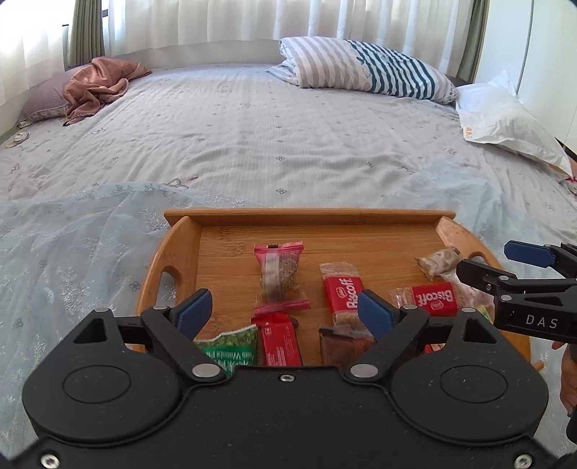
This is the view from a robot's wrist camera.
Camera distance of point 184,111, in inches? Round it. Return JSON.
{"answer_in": 24}
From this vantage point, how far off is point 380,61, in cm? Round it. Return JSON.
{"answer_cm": 100}
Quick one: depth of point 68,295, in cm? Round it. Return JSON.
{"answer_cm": 19}
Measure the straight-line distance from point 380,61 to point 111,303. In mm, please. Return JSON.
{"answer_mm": 1281}
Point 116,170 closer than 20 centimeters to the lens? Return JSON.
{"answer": false}
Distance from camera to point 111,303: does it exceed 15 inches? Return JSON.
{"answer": false}
